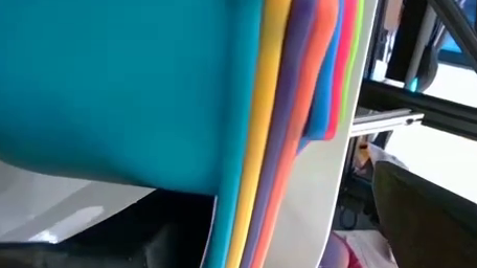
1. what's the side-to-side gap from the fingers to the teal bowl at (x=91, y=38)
Close to 0.044m left.
